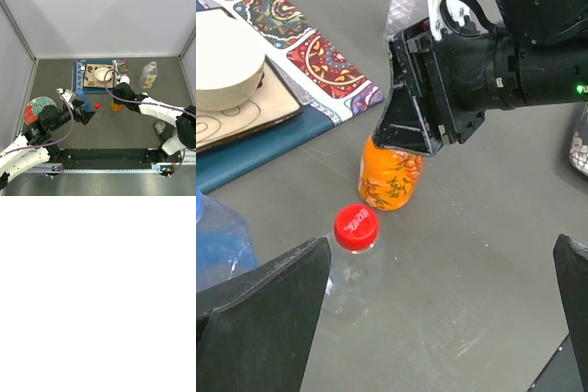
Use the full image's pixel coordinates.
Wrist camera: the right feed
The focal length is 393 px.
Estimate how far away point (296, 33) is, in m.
0.553
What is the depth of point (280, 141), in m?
0.454
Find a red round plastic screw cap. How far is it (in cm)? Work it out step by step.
Pixel: (354, 226)
Opposite edges: (355, 203), (355, 252)
Span in pixels = 252 − 203 = 49 px
Real span ≈ 3.3 cm
Distance = focal length × real span / span in pixels = 393 × 3.3 / 49 = 26.5 cm
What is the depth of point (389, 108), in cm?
33.7
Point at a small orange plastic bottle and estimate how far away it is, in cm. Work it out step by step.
Pixel: (389, 179)
Opposite edges: (360, 166), (414, 189)
Span in pixels = √((414 − 360)² + (189 − 166)²) = 59 px
Real span ≈ 6.3 cm
Distance = focal length × real span / span in pixels = 393 × 6.3 / 59 = 42.0 cm
